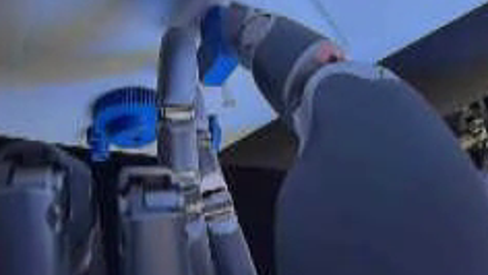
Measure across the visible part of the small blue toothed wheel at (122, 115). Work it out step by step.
True size ~ 3.9 cm
Opposite edges: (122, 87), (122, 145)
Size in pixels = 145 - 87 = 58 px
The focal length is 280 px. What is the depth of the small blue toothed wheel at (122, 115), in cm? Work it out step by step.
Distance = focal length * true size / size in pixels = 280 * 3.9 / 58 = 18.8 cm
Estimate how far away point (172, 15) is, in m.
0.133
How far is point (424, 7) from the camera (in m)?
0.170
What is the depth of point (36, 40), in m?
0.110
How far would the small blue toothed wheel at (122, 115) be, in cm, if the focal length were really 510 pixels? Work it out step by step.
Distance = focal length * true size / size in pixels = 510 * 3.9 / 58 = 34.3 cm
